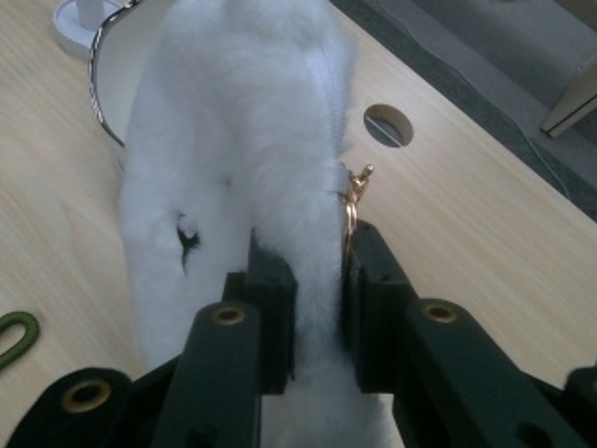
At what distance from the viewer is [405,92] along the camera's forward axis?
408 mm

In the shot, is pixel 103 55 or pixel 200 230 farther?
pixel 103 55

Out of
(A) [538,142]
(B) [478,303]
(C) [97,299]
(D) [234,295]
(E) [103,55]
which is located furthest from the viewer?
(A) [538,142]

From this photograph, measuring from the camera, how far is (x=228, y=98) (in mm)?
99

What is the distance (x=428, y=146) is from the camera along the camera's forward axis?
38.5cm

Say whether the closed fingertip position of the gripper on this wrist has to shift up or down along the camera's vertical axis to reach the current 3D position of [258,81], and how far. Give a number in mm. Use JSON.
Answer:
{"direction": "up", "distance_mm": 39}

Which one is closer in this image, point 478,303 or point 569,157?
point 478,303

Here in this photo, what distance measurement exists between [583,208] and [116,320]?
1.532 m

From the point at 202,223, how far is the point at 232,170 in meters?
0.028

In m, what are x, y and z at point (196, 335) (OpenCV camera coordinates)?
(-0.017, 0.019, 0.067)

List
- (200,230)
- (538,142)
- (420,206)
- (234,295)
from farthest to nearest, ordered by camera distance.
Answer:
(538,142), (420,206), (200,230), (234,295)

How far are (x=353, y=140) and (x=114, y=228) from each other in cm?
21.0

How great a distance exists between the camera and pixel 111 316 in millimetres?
241

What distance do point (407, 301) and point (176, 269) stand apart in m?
0.093

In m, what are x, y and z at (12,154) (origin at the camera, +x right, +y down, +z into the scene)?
(-0.197, -0.048, 0.265)

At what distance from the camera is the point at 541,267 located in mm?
360

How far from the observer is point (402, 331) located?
0.075 meters

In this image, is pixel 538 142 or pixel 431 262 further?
pixel 538 142

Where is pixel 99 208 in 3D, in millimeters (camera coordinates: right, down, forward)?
(-135, -11, 267)

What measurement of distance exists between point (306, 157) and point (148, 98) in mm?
78

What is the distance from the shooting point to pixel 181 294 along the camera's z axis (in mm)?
143

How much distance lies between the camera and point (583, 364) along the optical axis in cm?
32.8

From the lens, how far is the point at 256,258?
8.8 centimetres

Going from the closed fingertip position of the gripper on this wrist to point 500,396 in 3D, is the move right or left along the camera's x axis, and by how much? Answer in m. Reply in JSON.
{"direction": "right", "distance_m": 0.025}

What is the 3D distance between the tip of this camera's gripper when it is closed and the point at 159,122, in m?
0.069

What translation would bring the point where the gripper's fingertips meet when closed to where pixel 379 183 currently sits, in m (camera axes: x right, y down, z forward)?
(0.066, -0.040, 0.236)

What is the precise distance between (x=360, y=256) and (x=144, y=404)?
50mm
